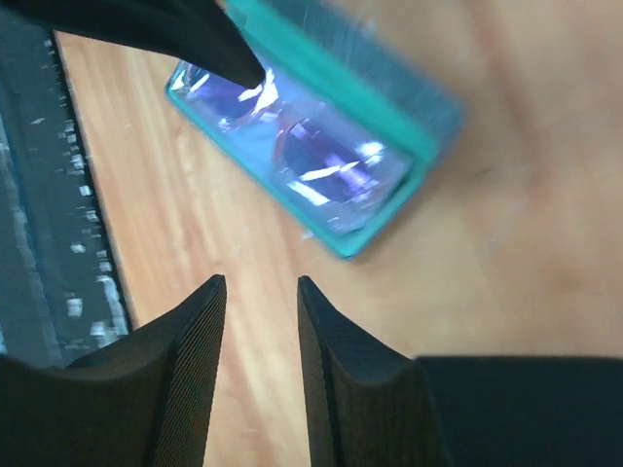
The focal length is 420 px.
point (111, 281) further from lens than point (479, 46)
Answer:
Yes
Which would the camera see as farther away: point (278, 376) or point (21, 358)? Tell me briefly.
Answer:
Of the pair point (278, 376) and point (21, 358), the one farther out is point (21, 358).
Tell me which of point (569, 22) and point (18, 130) sits nearer to the lens. Tell me briefly.
Answer:
Between point (18, 130) and point (569, 22), the nearer to the camera turns out to be point (569, 22).
How far is point (261, 150) from where the picture was taken? Tell me briefly.
Answer:
Point (261, 150) appears at a camera distance of 9.5 in.
